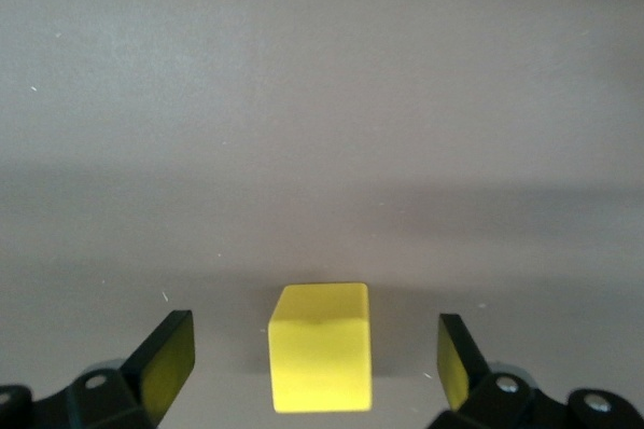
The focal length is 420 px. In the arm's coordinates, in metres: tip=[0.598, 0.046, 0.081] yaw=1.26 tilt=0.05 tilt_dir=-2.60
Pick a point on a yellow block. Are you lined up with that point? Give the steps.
Yellow block: pixel (319, 329)
Where the gripper would land: (332, 260)
Gap right in the picture ≈ -0.004 m
Gap up in the picture ≈ -0.019 m
Picture right, in the arm's axes = (cos(yaw), sin(yaw)) = (cos(1.26), sin(1.26)) = (0.306, 0.952)
Picture up, in the arm's axes = (-sin(yaw), cos(yaw)) = (-0.952, 0.306)
Move = gap right × picture right + gap up × picture up = -0.004 × (0.306, 0.952) + (-0.019) × (-0.952, 0.306) = (0.017, -0.010) m
New position = tip + move = (0.598, 0.046) + (0.017, -0.010) = (0.615, 0.036) m
Distance to move = √(0.017² + (-0.010)²) = 0.01972 m
Lined up (within 0.02 m)? 0.01972 < 0.02, so yes
